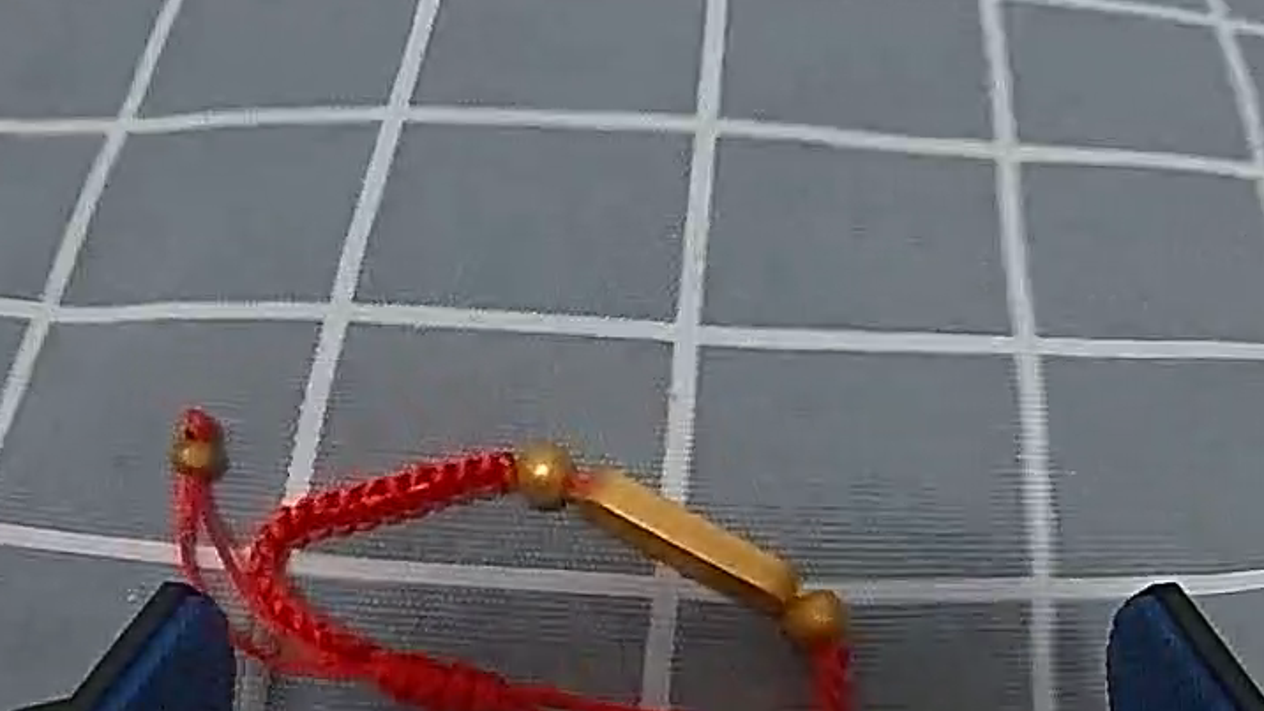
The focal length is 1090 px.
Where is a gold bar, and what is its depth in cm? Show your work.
Pixel: (677, 538)
Edges: (572, 481), (792, 598)
Apparent size = sqrt((792 - 572)^2 + (598 - 481)^2) = 249 px
Real size: about 3.0 cm
Depth = focal length * real size / apparent size = 1090 * 3.0 / 249 = 13.1 cm
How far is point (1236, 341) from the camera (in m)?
0.154
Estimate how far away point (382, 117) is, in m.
0.166
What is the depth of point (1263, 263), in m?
0.161
